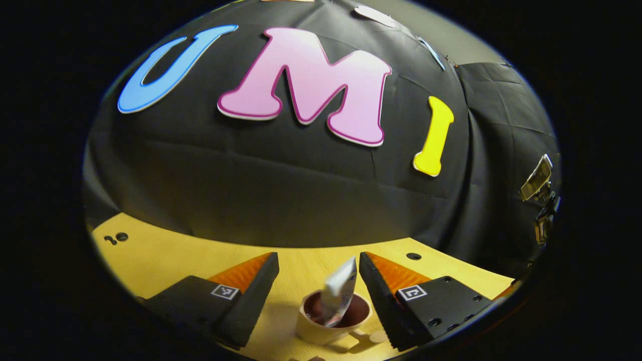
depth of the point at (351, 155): 336 millimeters
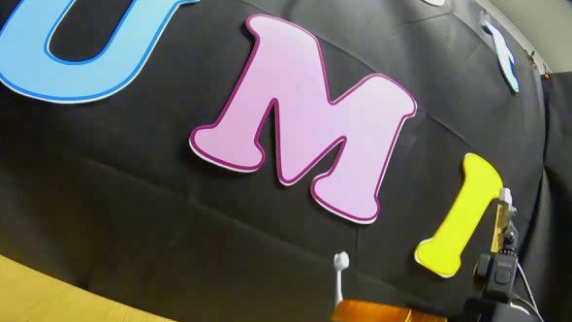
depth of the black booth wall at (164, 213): 444 millimeters
